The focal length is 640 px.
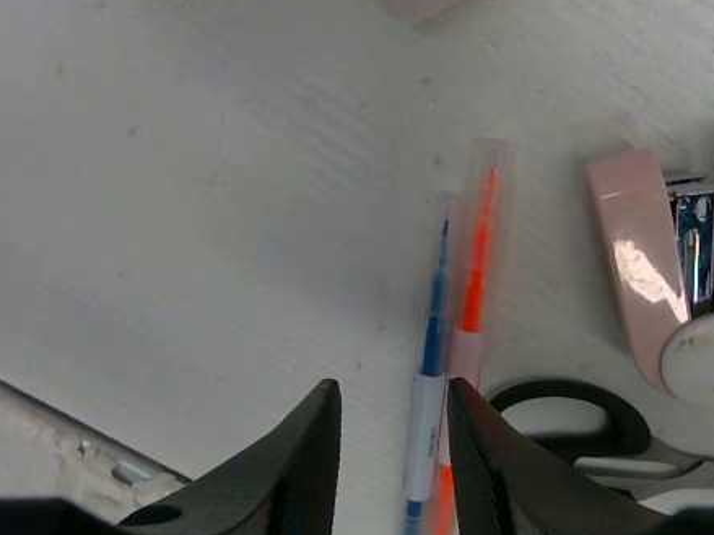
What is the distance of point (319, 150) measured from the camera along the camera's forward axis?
6.84 inches

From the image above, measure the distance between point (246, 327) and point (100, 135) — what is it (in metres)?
0.068

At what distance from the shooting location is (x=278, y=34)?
16.4cm

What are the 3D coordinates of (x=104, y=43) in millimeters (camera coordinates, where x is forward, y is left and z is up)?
(173, 65, 58)

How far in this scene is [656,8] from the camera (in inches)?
5.76

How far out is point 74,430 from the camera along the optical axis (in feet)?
0.741

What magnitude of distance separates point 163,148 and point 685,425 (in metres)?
0.173

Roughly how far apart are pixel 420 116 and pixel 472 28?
0.080ft

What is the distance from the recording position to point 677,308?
0.484 feet

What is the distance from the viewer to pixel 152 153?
0.599 ft

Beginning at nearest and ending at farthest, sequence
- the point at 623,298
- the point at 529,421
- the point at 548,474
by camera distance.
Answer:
the point at 548,474
the point at 623,298
the point at 529,421

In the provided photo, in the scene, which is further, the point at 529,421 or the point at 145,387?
the point at 145,387

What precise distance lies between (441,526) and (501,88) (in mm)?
142

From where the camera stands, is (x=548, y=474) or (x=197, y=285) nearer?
(x=548, y=474)

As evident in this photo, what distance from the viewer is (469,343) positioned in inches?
7.15

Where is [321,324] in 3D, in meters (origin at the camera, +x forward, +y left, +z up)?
(0.194, 0.011, -0.017)

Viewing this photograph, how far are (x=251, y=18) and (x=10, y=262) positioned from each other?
0.109m

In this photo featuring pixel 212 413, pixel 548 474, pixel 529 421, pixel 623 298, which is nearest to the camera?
pixel 548 474

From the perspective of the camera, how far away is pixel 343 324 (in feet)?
0.631

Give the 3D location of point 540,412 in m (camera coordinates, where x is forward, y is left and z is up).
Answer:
(0.191, -0.056, -0.044)

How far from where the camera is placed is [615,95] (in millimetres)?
155

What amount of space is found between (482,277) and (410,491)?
3.11 inches

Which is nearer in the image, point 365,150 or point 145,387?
point 365,150
